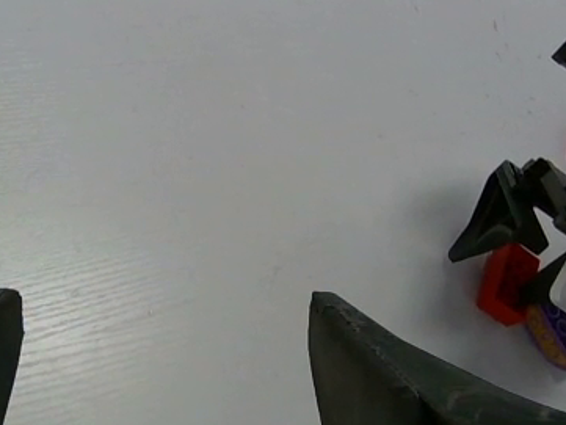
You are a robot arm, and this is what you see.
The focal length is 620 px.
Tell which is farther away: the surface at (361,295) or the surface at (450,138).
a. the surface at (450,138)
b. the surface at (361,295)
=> a.
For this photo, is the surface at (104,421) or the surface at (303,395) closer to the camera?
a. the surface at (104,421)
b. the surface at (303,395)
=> a.
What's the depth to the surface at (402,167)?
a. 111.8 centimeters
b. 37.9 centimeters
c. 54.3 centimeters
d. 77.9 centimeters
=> c.
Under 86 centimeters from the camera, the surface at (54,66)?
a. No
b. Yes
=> b.
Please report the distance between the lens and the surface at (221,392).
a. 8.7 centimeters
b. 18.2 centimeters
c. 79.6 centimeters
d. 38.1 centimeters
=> d.
